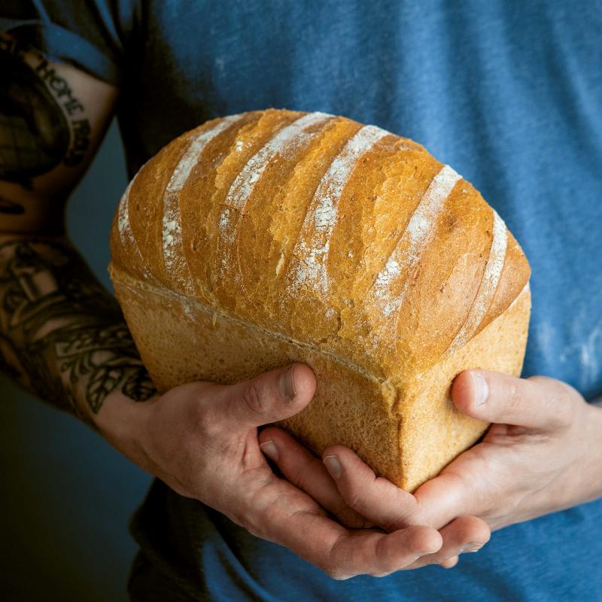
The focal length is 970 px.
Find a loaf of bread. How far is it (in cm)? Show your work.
Position in the image: (323, 278)
Opposite edges: (127, 187), (518, 368)
Apparent size = √((518 − 127)² + (368 − 187)²) = 431 px
Real size ≈ 20.0 cm
Depth = focal length × real size / apparent size = 970 × 20.0 / 431 = 45.0 cm
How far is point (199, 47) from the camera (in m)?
0.557
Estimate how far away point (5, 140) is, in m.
0.598
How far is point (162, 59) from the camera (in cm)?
56.4
